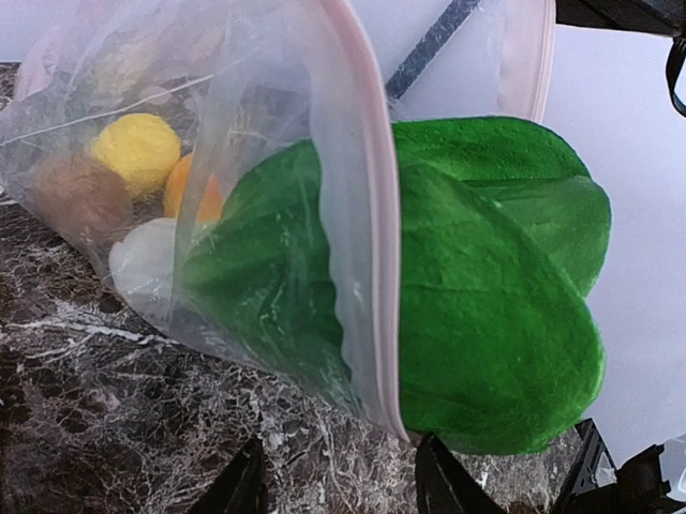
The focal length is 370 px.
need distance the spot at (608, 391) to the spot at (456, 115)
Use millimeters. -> Approx. 561 millimeters
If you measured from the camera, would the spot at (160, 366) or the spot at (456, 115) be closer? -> The spot at (160, 366)
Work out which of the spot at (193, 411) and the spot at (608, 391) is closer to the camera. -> The spot at (193, 411)
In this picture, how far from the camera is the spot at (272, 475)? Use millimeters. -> Approx. 209 millimeters
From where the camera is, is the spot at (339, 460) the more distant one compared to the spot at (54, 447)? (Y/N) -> Y
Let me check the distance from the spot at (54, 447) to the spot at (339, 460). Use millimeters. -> Approx. 190 millimeters
